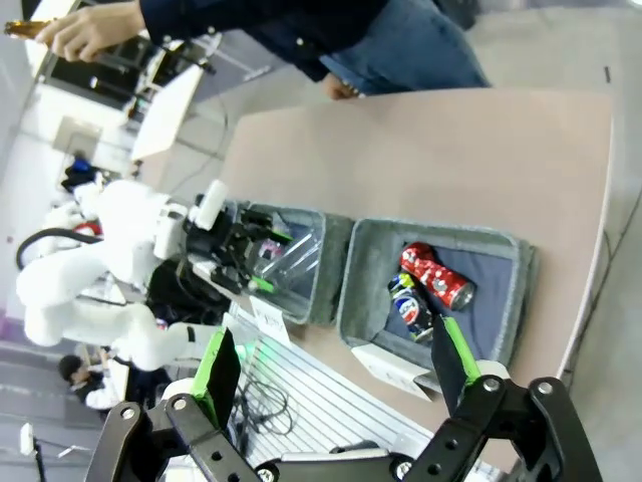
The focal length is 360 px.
Q1. When you look at this picture and think about how far things are from the camera, which would you say is nearer, the spot at (306, 255) or the spot at (580, 24)?
1: the spot at (580, 24) 2: the spot at (306, 255)
A1. 2: the spot at (306, 255)

Q2. For my depth test, please say which of the spot at (346, 25) and the spot at (79, 413) is the farther object.
1: the spot at (79, 413) 2: the spot at (346, 25)
A2. 1: the spot at (79, 413)

Q3. i need the depth for the spot at (169, 269)
1: 1093 mm 2: 2136 mm 3: 286 mm 4: 560 mm
A3. 2: 2136 mm

